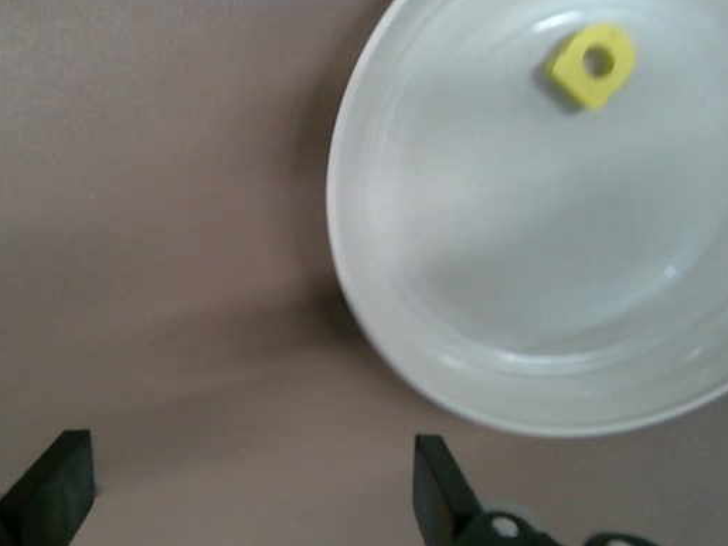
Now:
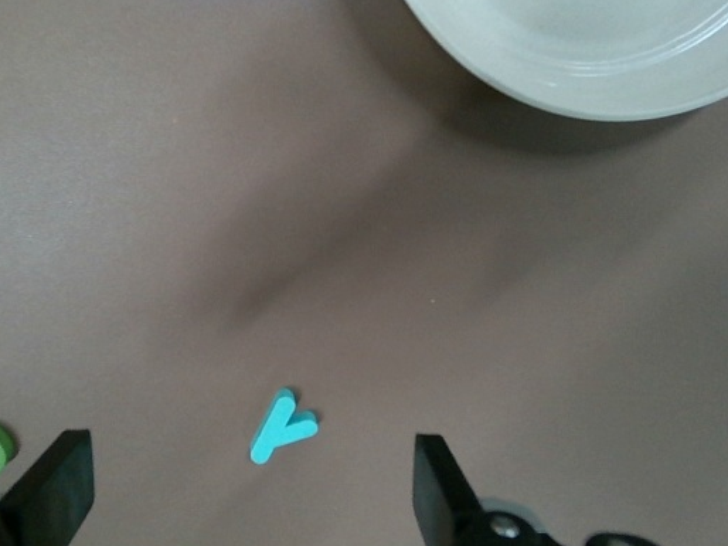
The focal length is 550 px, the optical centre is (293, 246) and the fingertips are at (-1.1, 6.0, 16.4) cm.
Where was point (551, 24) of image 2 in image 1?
[447, 283]
